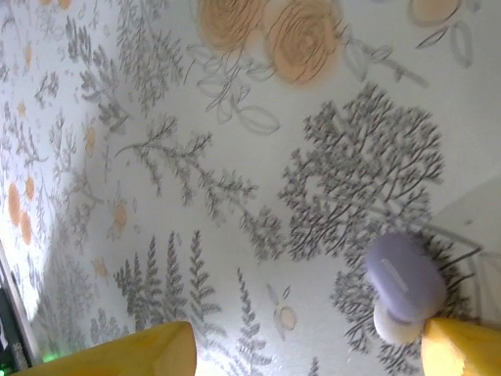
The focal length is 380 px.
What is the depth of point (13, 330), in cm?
36.6
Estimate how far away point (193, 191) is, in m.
0.161
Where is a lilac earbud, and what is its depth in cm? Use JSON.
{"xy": [409, 283], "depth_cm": 9.0}
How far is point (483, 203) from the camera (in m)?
0.086
